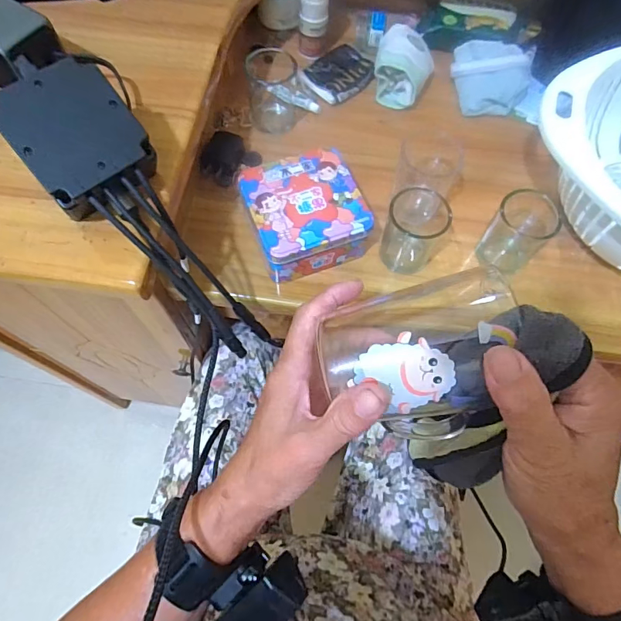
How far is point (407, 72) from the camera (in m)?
0.479
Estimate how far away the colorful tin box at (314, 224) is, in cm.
42.1
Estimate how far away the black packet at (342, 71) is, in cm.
52.5
